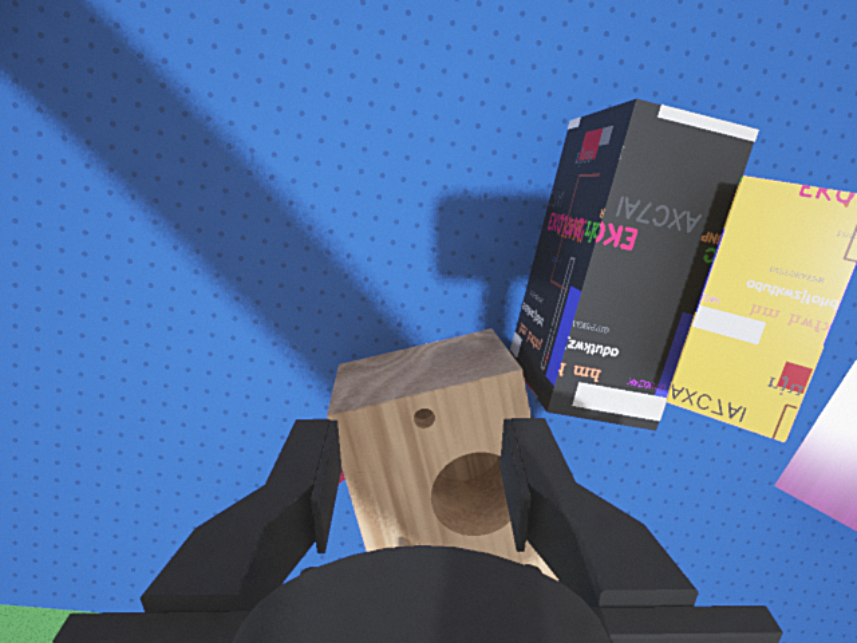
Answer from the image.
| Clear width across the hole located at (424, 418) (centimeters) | 0.9 |
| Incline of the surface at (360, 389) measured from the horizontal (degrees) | 90 |
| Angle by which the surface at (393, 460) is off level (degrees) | 0 |
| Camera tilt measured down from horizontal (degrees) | 75 |
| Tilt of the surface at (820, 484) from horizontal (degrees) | 33 |
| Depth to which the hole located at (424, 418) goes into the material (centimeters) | 0.9 |
